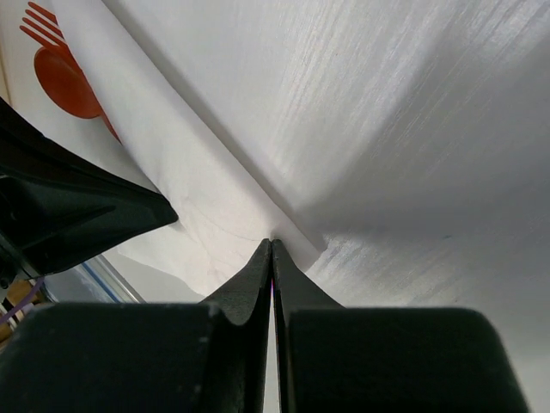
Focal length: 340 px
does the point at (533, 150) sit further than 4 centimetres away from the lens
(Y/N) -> Y
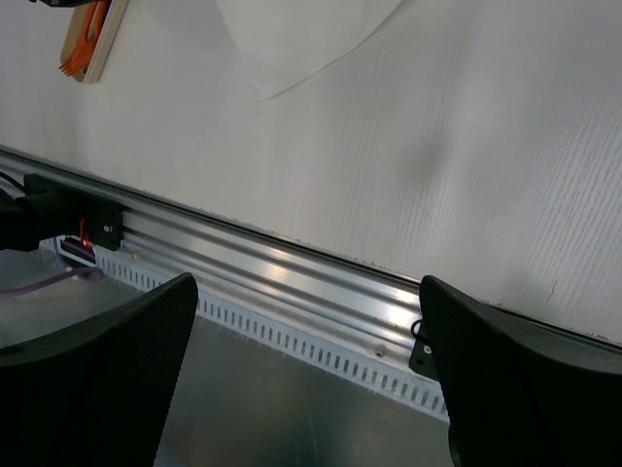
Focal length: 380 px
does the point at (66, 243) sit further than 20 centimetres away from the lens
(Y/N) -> Y
